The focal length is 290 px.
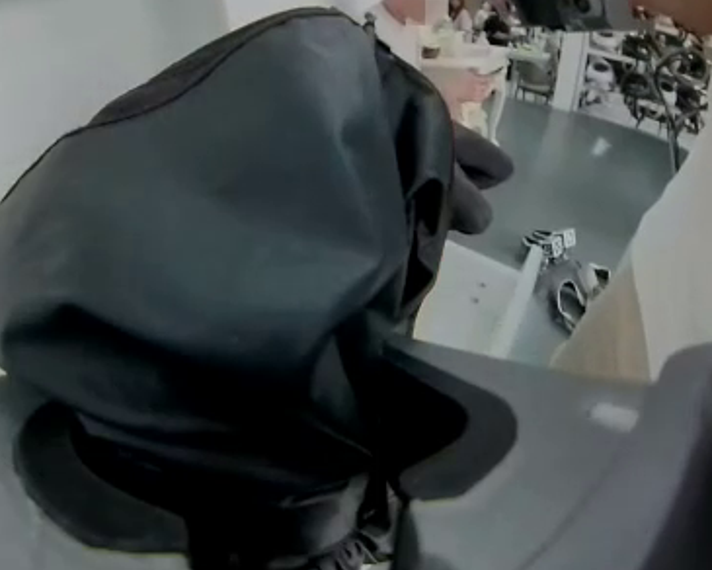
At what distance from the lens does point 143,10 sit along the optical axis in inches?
13.72

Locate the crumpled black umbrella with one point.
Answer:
[229,268]

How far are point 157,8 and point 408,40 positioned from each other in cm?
91.9

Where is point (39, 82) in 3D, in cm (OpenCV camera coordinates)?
(-63.1, -37.2, 27.2)

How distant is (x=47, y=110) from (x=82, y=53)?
153 millimetres

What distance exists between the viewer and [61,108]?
1.115 ft

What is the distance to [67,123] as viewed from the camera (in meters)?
0.37

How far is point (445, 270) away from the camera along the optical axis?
0.41 metres

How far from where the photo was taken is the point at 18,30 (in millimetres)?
171

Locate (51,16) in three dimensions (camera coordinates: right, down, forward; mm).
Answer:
(-585, -501, 207)

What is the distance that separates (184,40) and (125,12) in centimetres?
15.9

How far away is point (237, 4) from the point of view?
1.686 feet

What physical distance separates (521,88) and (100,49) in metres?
4.45

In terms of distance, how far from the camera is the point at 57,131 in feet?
1.18

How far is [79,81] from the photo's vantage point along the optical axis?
0.34m
